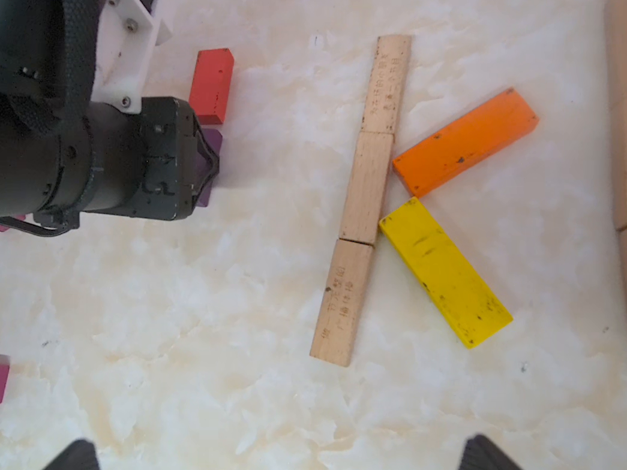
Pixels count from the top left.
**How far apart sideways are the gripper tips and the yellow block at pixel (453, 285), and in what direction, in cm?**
Looks like 11.0 centimetres right.

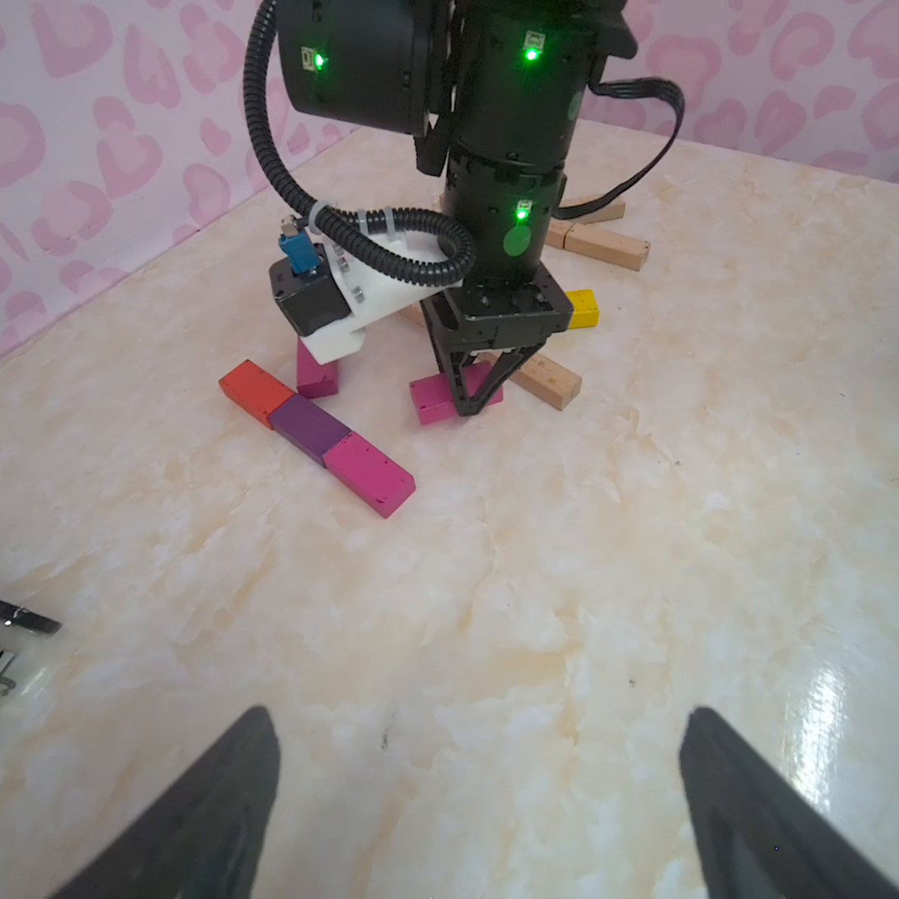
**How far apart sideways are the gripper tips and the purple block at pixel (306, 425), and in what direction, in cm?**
Looks like 12.2 centimetres left.

